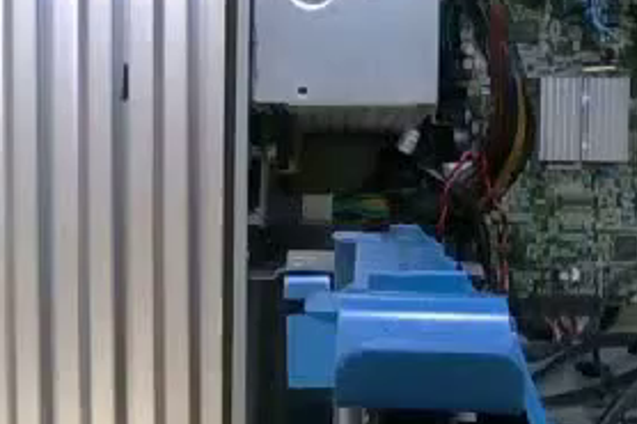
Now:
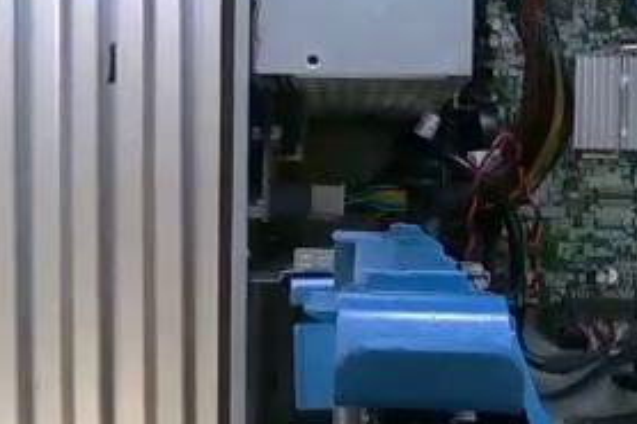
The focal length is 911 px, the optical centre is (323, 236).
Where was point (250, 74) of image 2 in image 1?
[249, 100]
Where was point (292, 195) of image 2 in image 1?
[285, 205]
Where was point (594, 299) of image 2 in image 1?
[558, 295]
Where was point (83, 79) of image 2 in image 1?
[99, 97]
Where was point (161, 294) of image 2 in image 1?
[169, 291]
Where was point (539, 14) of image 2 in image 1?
[503, 44]
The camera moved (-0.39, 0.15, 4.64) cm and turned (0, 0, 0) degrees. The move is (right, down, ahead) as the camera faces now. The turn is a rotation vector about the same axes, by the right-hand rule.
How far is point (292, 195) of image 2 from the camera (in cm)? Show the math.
Same point in image 1: (285, 205)
Lens distortion: small
With the camera's turn undone = (285, 205) rotated by (0, 0, 0) degrees = (285, 205)
Shift in y = 205 - 195 = 10 px
Pixels from centre = 205 - 236 = -31 px
Depth = (focal length × move down - pixels from centre × move ahead) / shift = (911 × 0.15 - (-31) × 4.64) / 10 = (136.65 - (-143.84)) / 10 = 280.49 / 10 = 28.0 cm
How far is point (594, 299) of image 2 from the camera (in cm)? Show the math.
Same point in image 1: (558, 295)
Lens distortion: small
With the camera's turn undone = (558, 295) rotated by (0, 0, 0) degrees = (558, 295)
Shift in x = 558 - 594 = -36 px
Pixels from centre = 558 - 323 = 235 px
Depth = (focal length × move right - pixels from centre × move ahead) / shift = (911 × (-0.39) - 235 × 4.64) / (-36) = (-355.29 - 1090.4) / (-36) = -1445.69 / (-36) = 40.2 cm
